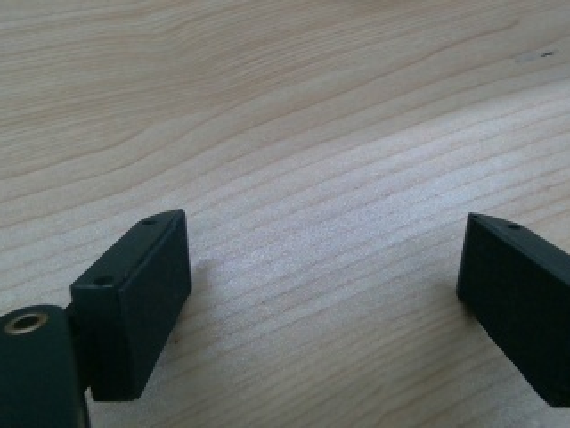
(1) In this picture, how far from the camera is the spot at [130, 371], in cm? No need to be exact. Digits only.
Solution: 6
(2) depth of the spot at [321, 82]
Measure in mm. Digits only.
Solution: 142
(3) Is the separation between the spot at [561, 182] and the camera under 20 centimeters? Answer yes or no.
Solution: yes
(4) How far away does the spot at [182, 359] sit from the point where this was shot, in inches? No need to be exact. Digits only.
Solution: 4
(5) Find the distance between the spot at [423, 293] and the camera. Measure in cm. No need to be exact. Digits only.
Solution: 10
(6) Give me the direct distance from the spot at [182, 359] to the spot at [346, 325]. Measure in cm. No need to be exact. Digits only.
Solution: 4
